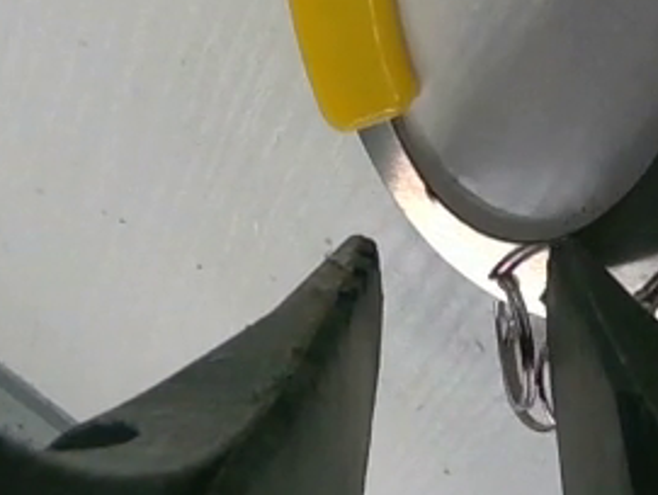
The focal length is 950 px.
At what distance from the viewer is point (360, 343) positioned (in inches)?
4.66

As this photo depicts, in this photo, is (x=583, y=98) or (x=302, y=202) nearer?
(x=583, y=98)

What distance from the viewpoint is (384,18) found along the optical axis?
0.144 meters

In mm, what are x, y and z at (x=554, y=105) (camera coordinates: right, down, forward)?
(34, -22, 140)

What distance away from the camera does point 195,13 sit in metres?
0.164

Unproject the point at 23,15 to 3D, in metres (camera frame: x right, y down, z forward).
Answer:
(-0.057, -0.044, 0.184)

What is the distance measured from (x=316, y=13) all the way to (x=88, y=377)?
0.127m

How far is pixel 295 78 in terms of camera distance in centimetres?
16.2

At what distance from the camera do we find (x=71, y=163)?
0.659 feet

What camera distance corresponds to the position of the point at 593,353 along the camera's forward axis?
0.310 ft

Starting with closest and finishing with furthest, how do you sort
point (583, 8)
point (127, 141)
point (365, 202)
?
point (583, 8), point (365, 202), point (127, 141)

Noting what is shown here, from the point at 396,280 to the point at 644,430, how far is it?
103mm

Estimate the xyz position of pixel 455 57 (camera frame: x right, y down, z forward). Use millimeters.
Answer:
(20, -30, 144)

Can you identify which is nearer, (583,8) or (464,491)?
(583,8)

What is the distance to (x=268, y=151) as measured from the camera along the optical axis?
174 millimetres

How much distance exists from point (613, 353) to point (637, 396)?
0.038 feet

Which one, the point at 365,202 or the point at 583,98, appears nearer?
the point at 583,98

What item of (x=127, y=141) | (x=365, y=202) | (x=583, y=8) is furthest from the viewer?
(x=127, y=141)

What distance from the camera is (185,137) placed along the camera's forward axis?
18.2 centimetres

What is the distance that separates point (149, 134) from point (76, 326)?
6.4 centimetres

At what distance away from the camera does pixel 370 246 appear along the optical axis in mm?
139

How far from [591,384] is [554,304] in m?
0.035
